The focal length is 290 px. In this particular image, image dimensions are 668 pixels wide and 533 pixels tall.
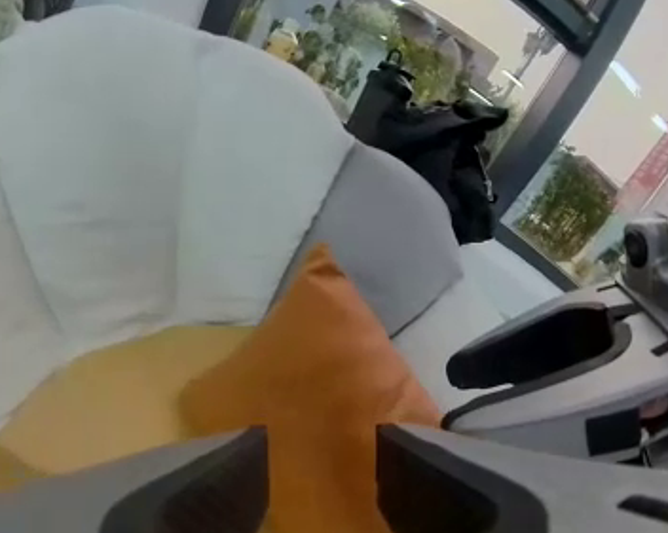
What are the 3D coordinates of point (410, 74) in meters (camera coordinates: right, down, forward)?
(0.146, -0.366, 0.488)

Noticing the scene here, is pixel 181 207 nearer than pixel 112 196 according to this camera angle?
No

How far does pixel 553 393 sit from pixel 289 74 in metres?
0.43

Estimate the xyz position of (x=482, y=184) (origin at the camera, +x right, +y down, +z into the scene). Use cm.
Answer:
(25.3, -14.2, 45.5)

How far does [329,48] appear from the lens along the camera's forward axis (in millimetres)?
726

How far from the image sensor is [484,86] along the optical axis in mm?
716

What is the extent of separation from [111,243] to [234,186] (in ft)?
0.49

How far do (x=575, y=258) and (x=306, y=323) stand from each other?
3.981 ft

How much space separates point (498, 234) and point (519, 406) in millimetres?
883

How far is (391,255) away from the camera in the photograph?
38.5 centimetres

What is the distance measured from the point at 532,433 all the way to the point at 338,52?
937 mm

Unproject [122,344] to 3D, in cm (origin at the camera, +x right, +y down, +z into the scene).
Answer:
(-23.5, 8.3, 26.5)

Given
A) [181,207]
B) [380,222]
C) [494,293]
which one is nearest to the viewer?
[181,207]

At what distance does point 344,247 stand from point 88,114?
32.5 cm

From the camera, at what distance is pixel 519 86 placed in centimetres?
69.5

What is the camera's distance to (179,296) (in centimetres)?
32.1

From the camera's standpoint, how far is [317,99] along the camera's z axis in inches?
14.84

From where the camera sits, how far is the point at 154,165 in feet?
0.88

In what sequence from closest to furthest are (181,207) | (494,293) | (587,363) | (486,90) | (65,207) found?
1. (587,363)
2. (65,207)
3. (181,207)
4. (494,293)
5. (486,90)

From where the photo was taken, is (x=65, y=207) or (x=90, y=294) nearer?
(x=65, y=207)

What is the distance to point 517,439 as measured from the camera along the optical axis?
9.0 centimetres

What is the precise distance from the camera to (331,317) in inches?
7.17

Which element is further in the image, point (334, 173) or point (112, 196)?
point (334, 173)
